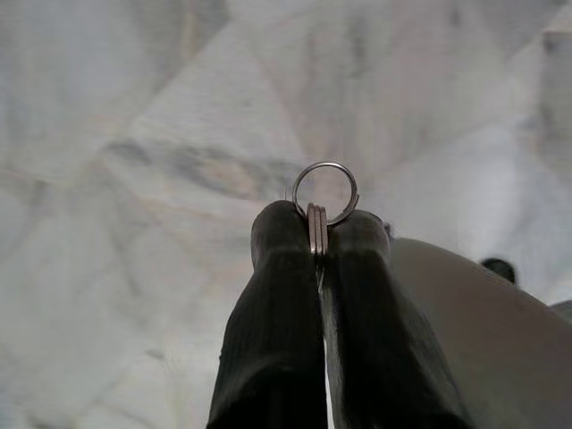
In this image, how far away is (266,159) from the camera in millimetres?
640

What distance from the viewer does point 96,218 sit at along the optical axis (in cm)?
67.6

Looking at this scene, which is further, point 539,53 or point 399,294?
point 539,53

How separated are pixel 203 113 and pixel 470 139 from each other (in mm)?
467

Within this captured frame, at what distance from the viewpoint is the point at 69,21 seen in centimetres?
79.7

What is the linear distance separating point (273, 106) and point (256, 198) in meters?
0.165

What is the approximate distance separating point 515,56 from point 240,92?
47.5 cm

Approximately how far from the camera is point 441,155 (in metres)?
0.620

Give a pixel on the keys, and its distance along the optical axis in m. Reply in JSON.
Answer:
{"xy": [316, 234], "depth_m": 0.086}

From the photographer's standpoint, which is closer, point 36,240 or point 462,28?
point 462,28

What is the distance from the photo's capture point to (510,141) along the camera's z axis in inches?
24.19

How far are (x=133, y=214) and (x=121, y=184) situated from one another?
0.060 m

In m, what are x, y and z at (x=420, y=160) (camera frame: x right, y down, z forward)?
(0.229, -0.092, 0.622)

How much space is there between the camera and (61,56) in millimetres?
784

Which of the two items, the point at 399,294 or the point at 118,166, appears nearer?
the point at 399,294

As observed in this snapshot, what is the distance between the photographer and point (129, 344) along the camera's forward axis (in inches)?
26.33

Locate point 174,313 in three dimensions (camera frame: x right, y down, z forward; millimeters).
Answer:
(-202, 179, 656)

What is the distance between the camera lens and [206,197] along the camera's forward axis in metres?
0.648
